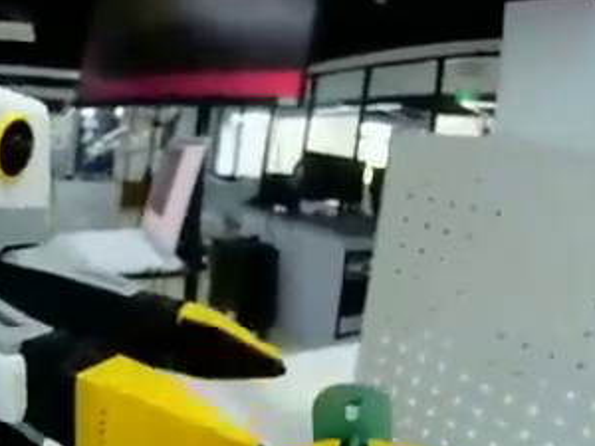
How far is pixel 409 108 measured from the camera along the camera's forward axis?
422.9 cm

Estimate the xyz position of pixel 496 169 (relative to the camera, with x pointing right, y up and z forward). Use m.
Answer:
(0.168, 0.047, 0.327)

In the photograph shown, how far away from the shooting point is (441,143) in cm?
37.7

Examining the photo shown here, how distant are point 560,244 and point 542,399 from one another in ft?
0.424

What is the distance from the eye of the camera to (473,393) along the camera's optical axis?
336 millimetres

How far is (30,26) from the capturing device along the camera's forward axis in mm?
4095

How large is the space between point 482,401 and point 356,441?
0.912 feet

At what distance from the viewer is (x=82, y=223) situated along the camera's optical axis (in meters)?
3.995

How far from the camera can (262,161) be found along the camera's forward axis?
538.0 cm

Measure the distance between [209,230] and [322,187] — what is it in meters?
1.706

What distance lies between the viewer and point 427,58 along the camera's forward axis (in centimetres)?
400.5

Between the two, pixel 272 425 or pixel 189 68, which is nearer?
pixel 272 425

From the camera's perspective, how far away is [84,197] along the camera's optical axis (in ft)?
13.132

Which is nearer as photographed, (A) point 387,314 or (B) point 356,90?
(A) point 387,314

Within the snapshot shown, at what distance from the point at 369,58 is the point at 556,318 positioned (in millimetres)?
4759

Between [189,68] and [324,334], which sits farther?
[324,334]

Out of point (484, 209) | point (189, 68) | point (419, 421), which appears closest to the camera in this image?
point (484, 209)

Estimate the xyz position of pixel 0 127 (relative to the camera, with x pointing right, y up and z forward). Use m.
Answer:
(-0.109, 0.036, 0.123)

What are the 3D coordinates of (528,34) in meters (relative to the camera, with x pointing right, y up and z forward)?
(1.591, 1.382, 2.453)

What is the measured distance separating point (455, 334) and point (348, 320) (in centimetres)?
231.1

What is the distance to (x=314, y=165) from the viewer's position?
9.910ft

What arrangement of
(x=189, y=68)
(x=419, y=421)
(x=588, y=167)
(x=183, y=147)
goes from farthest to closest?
(x=183, y=147), (x=189, y=68), (x=419, y=421), (x=588, y=167)

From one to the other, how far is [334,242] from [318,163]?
2.535 feet
